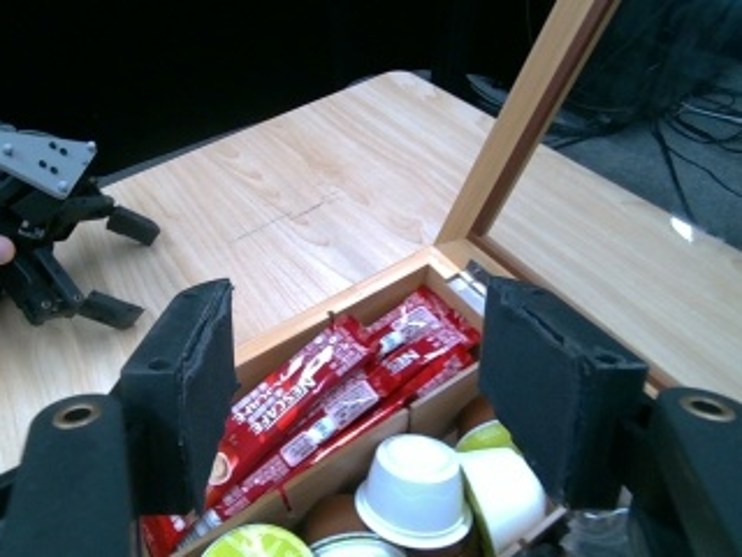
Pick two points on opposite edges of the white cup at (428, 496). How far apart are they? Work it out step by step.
Actual size ≈ 4.8 cm
Endpoints: (370, 469), (471, 517)
Apparent size = √((471 − 370)² + (517 − 469)²) = 112 px
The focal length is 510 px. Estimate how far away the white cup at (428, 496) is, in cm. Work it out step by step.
Depth = focal length × actual size / apparent size = 510 × 4.8 / 112 = 21.9 cm
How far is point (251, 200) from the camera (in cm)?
46.7
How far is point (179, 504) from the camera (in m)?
0.071
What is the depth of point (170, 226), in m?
0.453
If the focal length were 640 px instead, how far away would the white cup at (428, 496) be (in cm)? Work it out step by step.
Depth = focal length × actual size / apparent size = 640 × 4.8 / 112 = 27.4 cm
